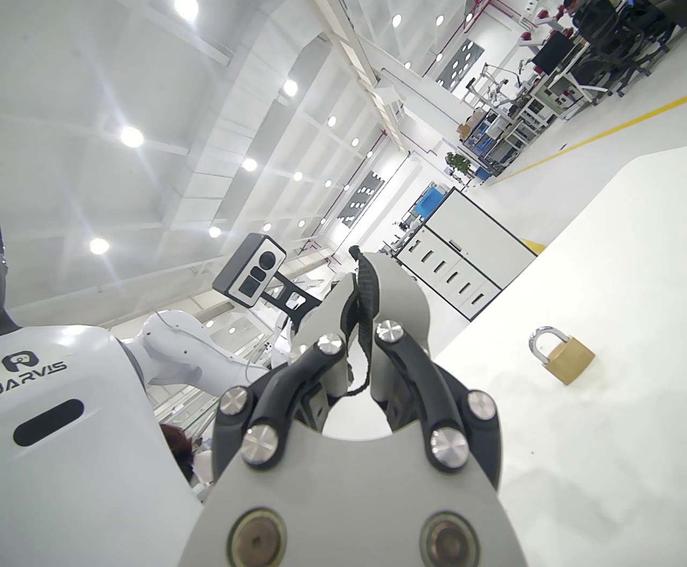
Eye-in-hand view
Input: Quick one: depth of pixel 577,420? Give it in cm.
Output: Around 22.6 centimetres
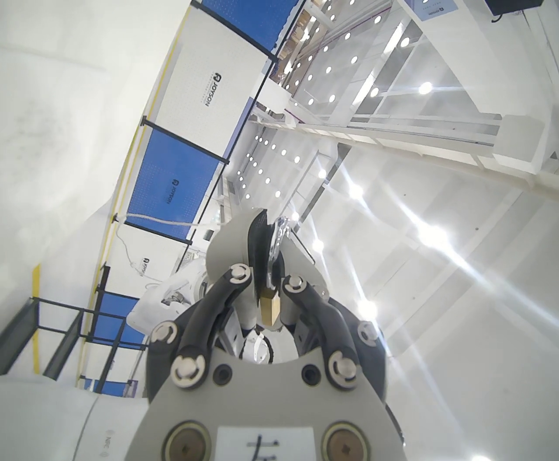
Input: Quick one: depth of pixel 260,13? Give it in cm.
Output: Around 221.1 centimetres
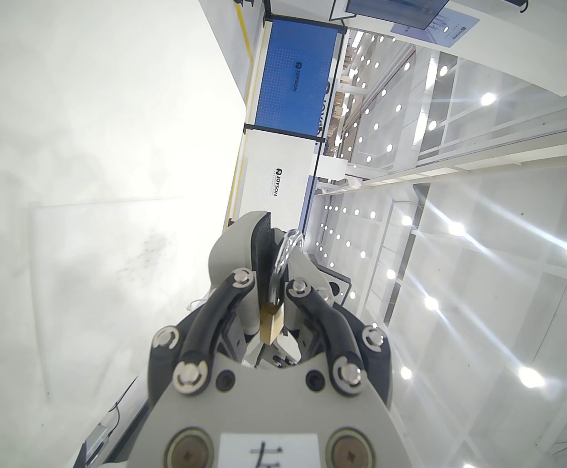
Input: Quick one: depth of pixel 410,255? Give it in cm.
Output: Around 569.4 centimetres
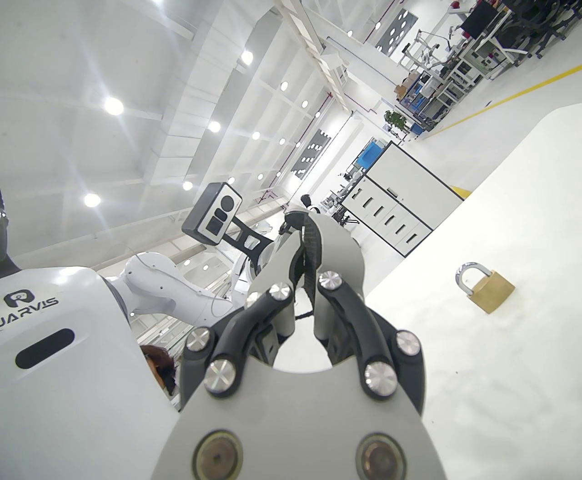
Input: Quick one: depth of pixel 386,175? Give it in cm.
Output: Around 202.4 centimetres
